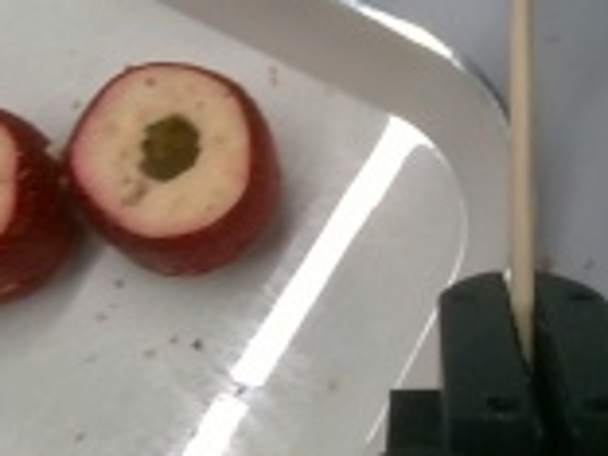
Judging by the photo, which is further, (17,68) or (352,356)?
(17,68)

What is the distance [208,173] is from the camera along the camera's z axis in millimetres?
125

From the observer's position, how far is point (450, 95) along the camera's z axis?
0.13 m

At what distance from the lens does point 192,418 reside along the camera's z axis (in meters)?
0.13

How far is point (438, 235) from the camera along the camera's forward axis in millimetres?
138

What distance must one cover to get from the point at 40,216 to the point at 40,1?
48 mm

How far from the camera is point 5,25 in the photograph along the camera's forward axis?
159mm

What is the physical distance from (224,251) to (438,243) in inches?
1.37

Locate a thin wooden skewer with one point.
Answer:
(520,64)

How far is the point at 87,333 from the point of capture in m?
0.14

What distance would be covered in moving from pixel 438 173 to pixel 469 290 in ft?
0.16

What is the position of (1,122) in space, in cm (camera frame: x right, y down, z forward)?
(-4.3, -1.5, 13.2)

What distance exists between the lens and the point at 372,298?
0.14m

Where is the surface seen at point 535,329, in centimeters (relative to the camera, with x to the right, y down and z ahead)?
(2.5, 1.1, 8.8)

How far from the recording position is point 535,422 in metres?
0.07
